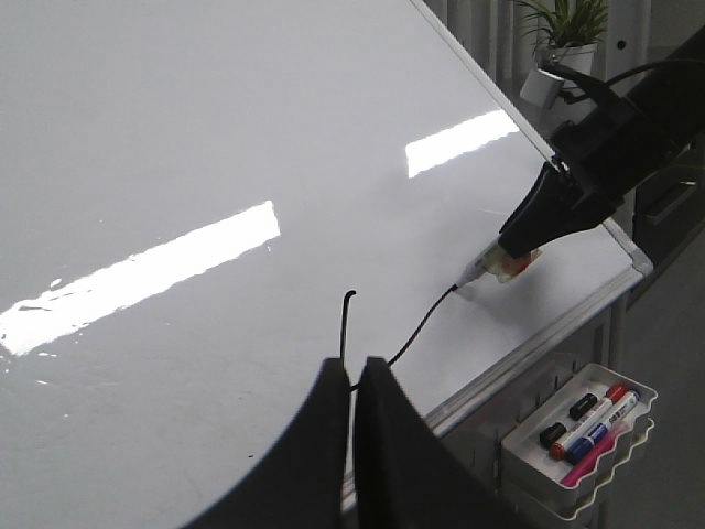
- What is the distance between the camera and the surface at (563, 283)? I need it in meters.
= 0.558
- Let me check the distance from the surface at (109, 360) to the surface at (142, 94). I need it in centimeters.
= 24.0
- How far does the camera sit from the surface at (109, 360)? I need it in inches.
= 14.1
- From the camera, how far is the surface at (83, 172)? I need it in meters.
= 0.419
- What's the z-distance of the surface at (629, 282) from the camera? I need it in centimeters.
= 59.4
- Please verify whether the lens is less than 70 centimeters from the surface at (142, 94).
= Yes.
